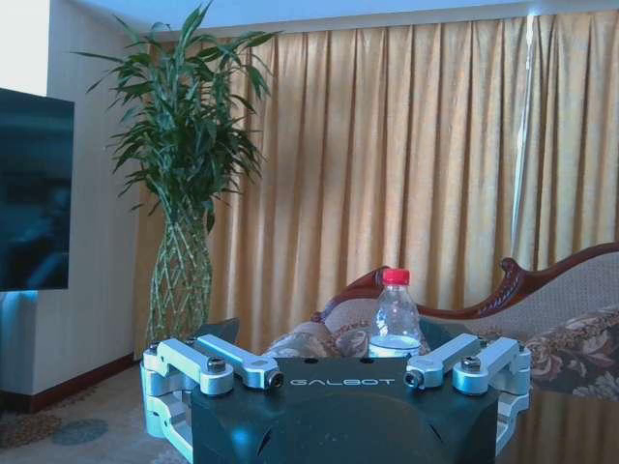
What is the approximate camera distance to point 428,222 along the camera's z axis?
2312 mm

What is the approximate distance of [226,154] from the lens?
194.0cm

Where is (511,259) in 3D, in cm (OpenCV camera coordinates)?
(92.0, 10.3, 174.7)

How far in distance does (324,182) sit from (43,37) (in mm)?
1751

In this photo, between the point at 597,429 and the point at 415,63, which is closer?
the point at 597,429

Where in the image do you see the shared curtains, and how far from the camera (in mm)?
[406, 145], 2364 mm

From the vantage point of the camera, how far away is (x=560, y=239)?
219.5 cm

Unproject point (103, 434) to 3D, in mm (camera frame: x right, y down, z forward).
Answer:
(-1034, 980, 1871)

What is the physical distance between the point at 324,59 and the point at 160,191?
1.380 meters

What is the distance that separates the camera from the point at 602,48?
2.143 meters

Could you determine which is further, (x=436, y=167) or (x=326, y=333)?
(x=436, y=167)

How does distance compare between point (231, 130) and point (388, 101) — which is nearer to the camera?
point (231, 130)

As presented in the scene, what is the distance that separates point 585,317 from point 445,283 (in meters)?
0.872

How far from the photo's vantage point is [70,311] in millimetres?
2261

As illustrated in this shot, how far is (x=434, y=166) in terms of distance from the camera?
232.0cm

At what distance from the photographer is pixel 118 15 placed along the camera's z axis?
2.294 m

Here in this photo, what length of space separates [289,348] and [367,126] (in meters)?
1.546

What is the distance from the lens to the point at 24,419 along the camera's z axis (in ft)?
6.502
